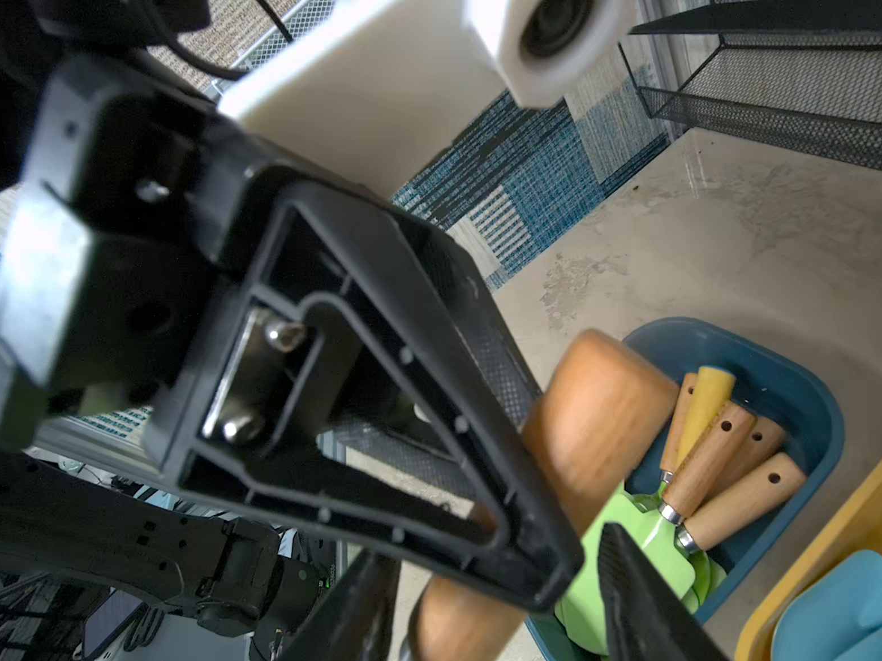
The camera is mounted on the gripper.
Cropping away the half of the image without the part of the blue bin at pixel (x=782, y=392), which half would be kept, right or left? right
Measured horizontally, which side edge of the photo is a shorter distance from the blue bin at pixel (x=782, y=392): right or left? right
